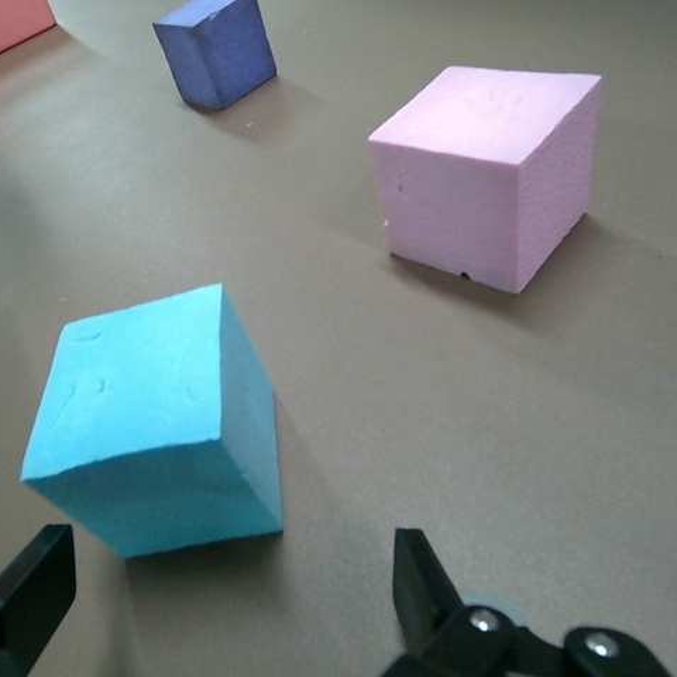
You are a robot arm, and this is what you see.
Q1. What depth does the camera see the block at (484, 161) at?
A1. 18.7 centimeters.

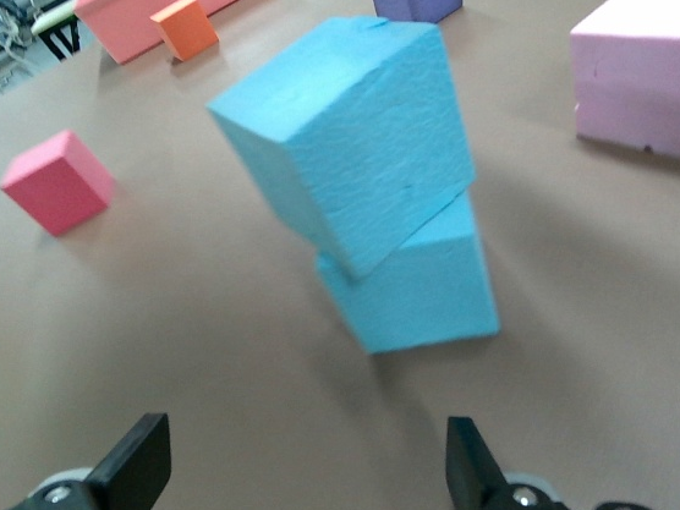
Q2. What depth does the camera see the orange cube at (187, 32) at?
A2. 66.6 centimeters.

